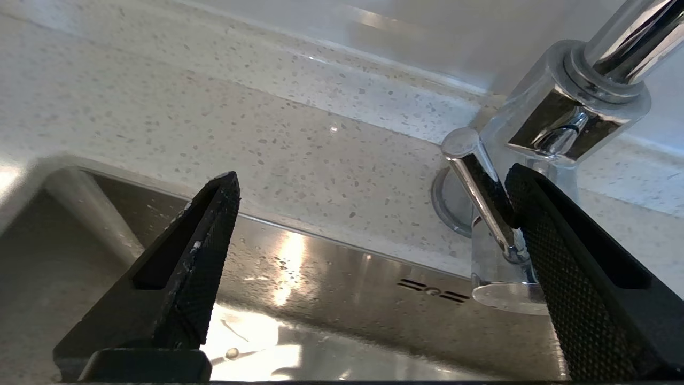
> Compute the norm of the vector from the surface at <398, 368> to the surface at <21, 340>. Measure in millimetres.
The surface at <21, 340> lies at a distance from the surface at <398, 368> of about 321 mm.
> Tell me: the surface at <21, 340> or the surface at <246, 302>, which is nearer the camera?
Looking at the surface at <21, 340> and the surface at <246, 302>, what sits nearer the lens is the surface at <21, 340>.
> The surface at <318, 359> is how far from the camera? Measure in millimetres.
The z-distance from the camera to the surface at <318, 359> is 368 mm.
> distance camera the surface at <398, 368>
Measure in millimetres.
The distance from the camera to the surface at <398, 368> comes out to 379 mm.
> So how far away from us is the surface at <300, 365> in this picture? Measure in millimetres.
The distance from the camera to the surface at <300, 365> comes out to 361 mm.
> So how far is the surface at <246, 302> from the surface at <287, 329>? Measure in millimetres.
Between the surface at <246, 302> and the surface at <287, 329>, the distance is 52 mm.
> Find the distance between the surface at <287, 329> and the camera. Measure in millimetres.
The photo places the surface at <287, 329> at a depth of 377 mm.
